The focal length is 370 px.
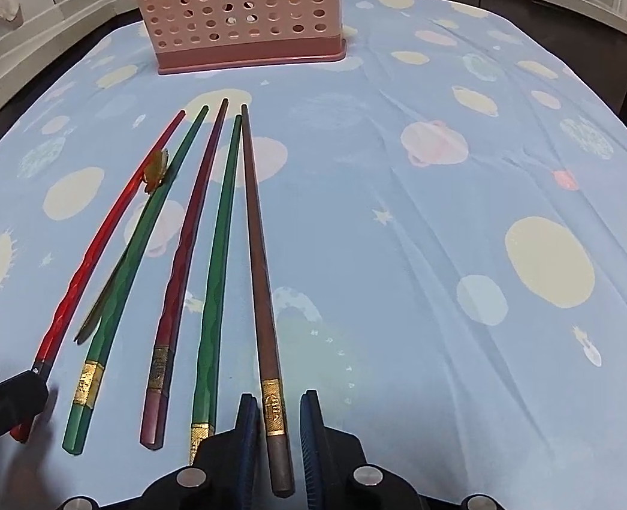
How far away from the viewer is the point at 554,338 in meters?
0.129

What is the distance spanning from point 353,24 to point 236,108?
0.744 ft

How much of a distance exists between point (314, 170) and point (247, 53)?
18.5 cm

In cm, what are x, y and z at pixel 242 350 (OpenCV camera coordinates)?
(-2.7, 3.6, 13.5)

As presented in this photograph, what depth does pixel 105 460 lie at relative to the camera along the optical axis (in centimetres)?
10.7

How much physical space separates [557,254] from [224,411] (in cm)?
16.8

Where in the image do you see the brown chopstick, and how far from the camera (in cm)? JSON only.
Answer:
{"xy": [261, 296], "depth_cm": 15.0}

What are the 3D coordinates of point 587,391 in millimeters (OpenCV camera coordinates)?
(113, 49, 113)

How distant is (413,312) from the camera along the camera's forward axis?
5.56 inches

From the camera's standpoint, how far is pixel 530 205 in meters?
0.177

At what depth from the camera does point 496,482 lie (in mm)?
97

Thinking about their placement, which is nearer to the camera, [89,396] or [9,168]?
[89,396]

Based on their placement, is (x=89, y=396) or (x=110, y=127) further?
(x=110, y=127)

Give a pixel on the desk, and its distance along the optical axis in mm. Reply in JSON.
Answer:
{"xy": [458, 164], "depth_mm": 198}

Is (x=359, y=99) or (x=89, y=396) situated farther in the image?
(x=359, y=99)

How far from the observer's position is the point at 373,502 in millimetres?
64

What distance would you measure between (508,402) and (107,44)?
646 millimetres

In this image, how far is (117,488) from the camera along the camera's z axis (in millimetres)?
100

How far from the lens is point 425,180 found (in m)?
0.189
